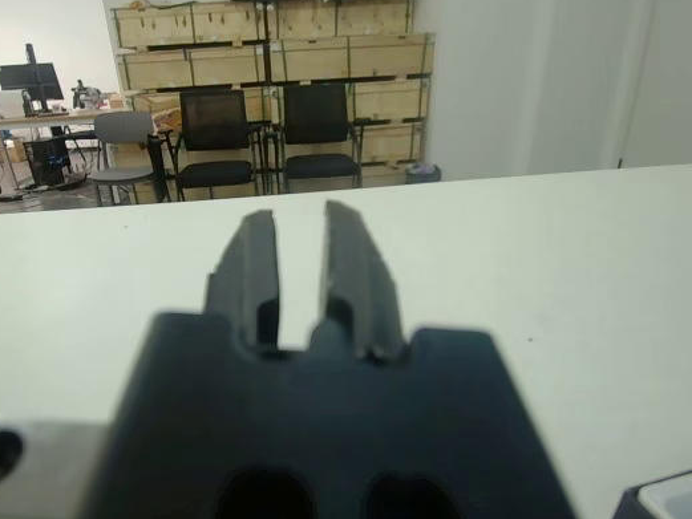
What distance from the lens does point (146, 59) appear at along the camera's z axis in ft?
7.349

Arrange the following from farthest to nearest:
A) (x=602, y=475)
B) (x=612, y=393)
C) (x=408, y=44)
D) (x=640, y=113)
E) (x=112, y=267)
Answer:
(x=408, y=44), (x=640, y=113), (x=112, y=267), (x=612, y=393), (x=602, y=475)

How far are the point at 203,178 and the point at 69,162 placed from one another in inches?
71.29

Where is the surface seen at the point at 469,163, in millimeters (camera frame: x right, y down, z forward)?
(799, -627, 2666)

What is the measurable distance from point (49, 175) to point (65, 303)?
3461 millimetres

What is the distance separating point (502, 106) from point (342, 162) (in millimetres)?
998

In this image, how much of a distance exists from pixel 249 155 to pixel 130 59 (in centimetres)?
91.5

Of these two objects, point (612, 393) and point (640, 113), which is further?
point (640, 113)

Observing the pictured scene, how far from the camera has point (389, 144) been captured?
107.89 inches

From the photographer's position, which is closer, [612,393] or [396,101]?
[612,393]

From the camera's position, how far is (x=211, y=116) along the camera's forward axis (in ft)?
7.238

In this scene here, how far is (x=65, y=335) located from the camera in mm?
311

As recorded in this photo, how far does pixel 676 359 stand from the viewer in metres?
0.295

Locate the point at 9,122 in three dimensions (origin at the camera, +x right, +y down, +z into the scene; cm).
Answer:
(-217.0, -88.8, 226.1)

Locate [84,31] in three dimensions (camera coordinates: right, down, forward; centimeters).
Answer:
(-229.1, -201.6, 313.2)

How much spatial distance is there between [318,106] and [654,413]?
2383 mm

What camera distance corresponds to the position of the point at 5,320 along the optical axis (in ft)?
1.075

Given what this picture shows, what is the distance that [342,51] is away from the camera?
248.7 cm

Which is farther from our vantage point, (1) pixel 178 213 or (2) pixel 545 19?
(2) pixel 545 19

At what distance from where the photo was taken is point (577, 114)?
2.200 meters

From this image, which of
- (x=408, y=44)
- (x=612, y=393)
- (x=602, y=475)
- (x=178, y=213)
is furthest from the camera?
(x=408, y=44)

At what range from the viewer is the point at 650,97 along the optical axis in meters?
1.961

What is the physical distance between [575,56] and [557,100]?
0.219 m
